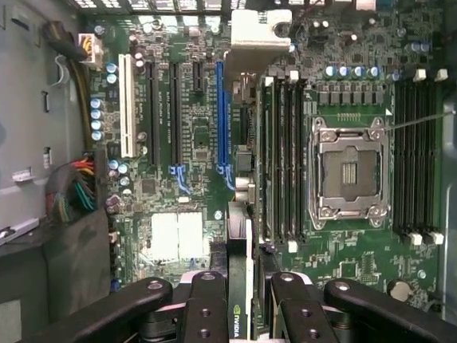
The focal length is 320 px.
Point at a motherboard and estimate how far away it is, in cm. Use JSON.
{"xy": [342, 179], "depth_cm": 28.9}
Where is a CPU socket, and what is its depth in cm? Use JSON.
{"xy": [348, 157], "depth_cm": 28.8}
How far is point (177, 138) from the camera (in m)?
0.278
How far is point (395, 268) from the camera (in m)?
0.298
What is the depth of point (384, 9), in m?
0.283
